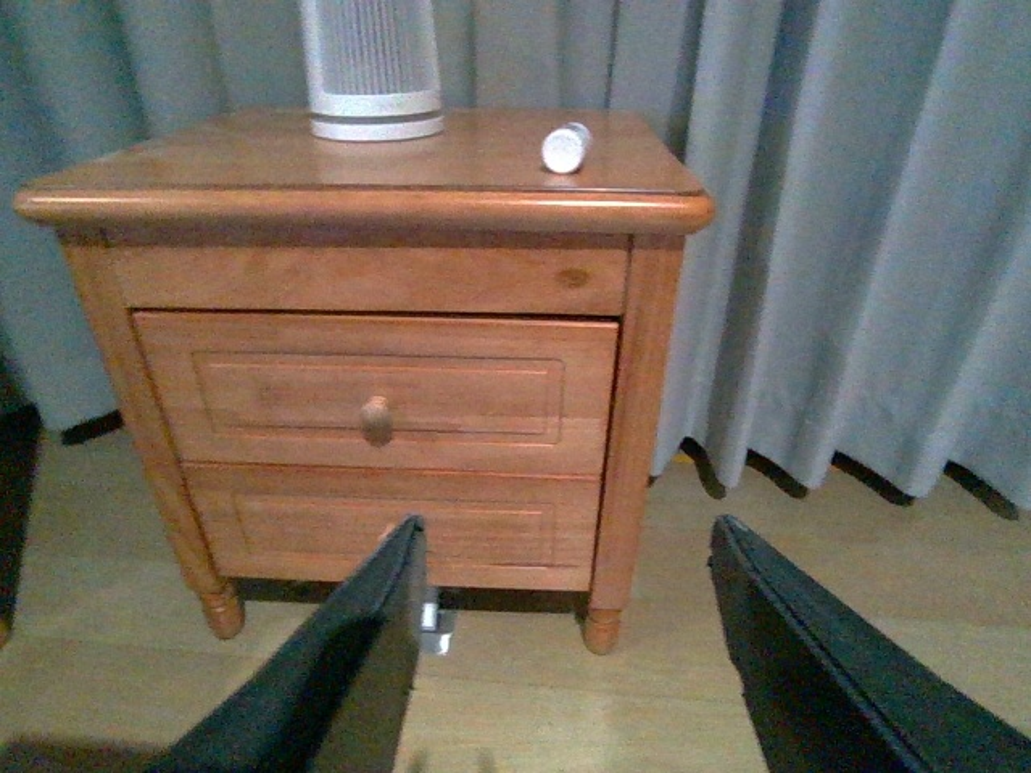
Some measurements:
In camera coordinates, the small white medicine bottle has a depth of 45.5 centimetres.
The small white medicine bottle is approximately 3.2 centimetres in width.
